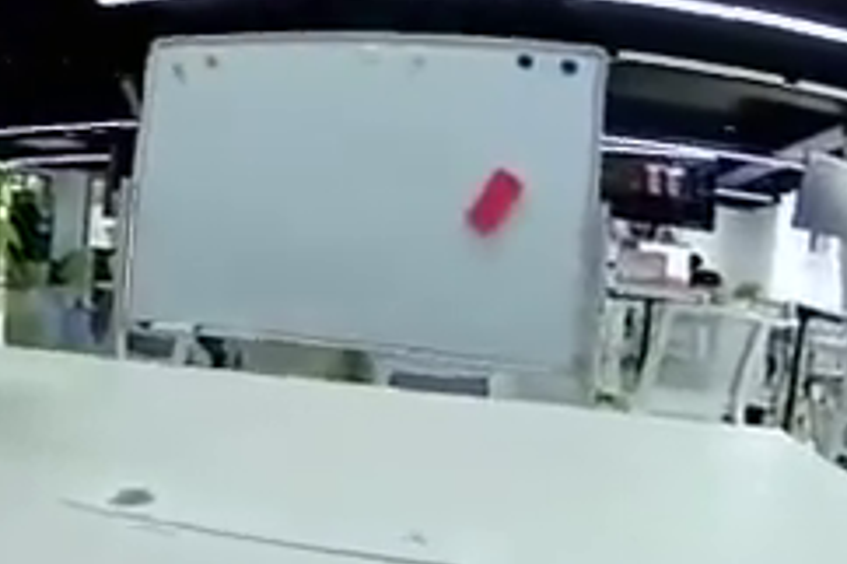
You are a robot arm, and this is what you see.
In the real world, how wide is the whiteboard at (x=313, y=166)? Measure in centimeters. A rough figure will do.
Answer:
About 58 cm across.
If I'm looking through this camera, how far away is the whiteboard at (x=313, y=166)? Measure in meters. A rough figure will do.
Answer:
1.33 m or so.
